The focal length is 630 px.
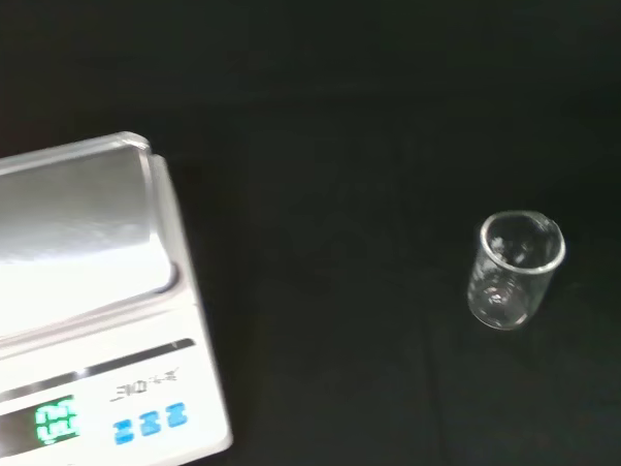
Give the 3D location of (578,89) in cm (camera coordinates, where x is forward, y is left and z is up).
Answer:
(63.2, -26.7, 14.3)

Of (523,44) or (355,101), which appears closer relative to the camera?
(355,101)

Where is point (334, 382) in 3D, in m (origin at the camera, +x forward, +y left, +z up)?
(0.439, -0.017, -0.104)

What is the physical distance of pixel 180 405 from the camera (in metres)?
0.394

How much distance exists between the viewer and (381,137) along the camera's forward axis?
59.4 centimetres

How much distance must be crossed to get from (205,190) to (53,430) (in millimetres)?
241

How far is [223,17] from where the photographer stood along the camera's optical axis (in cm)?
70.7

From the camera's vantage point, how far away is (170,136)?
60.4 cm

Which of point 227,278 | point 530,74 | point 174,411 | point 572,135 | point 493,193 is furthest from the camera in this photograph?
point 530,74

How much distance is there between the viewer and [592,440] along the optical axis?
1.339 feet

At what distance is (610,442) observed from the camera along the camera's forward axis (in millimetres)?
407

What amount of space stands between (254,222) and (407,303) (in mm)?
147

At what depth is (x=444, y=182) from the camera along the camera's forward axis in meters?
0.556

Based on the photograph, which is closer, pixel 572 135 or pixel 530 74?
pixel 572 135

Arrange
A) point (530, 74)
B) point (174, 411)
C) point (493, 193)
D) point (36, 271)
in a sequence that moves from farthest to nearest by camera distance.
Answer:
point (530, 74) > point (493, 193) > point (36, 271) > point (174, 411)

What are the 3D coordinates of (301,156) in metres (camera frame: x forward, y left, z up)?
(0.581, 0.008, 0.071)

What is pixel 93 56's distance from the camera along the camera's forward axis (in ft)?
2.265

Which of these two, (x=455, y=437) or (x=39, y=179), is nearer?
(x=455, y=437)

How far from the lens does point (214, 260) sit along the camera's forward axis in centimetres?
50.9

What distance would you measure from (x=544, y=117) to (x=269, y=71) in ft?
0.916

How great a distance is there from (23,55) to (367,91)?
378mm

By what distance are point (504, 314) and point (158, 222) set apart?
25.5cm

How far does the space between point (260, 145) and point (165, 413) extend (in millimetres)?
283
